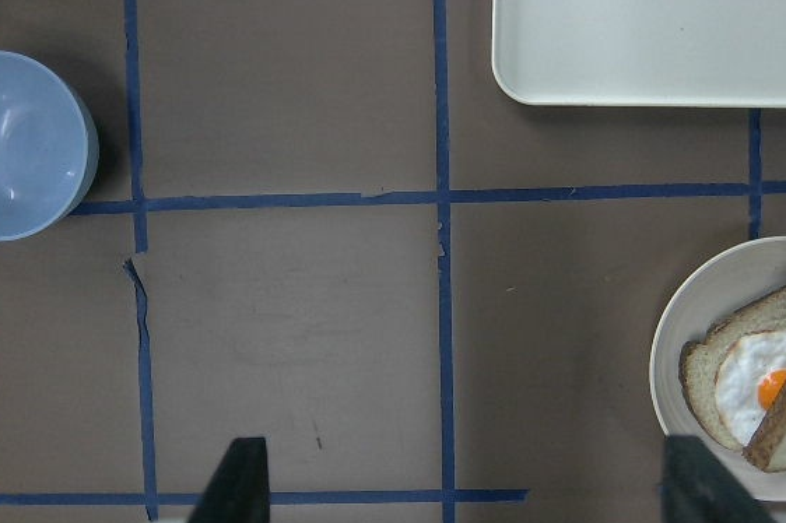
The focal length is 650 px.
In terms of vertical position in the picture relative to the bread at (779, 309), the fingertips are further down.
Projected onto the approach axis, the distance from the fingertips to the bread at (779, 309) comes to 13 inches.
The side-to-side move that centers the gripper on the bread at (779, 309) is 10 inches right.
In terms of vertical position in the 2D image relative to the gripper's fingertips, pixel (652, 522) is further down.
